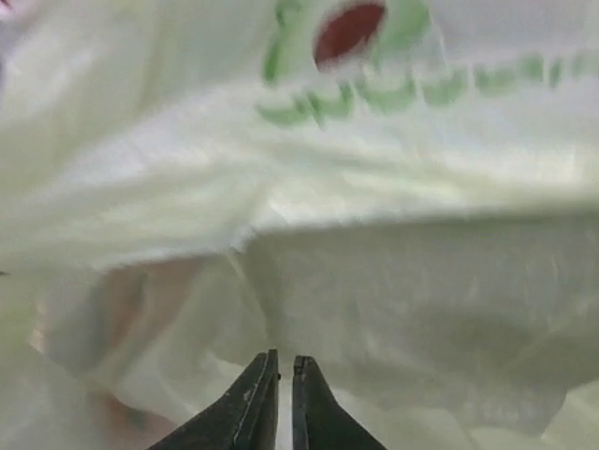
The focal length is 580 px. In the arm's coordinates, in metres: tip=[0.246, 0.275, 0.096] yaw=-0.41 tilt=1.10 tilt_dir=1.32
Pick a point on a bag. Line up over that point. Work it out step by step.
Bag: at (542, 311)
Where the gripper would land: (353, 384)
Gap right in the picture ~ 0.070 m
Gap up in the picture ~ 0.026 m
Picture right, in the arm's axes = (cos(yaw), sin(yaw)) = (cos(-0.41), sin(-0.41)) = (0.917, -0.399)
Picture up, in the arm's axes = (-sin(yaw), cos(yaw)) = (0.399, 0.917)
Move = gap right * picture right + gap up * picture up = 0.070 * (0.917, -0.399) + 0.026 * (0.399, 0.917) = (0.075, -0.004) m
Goal = tip + move = (0.246, 0.275) + (0.075, -0.004) = (0.321, 0.271) m
Length of the move = sqrt(0.075**2 + (-0.004)**2) = 0.075 m
Lined up already (within 0.02 m)? 0.075 >= 0.02, so no
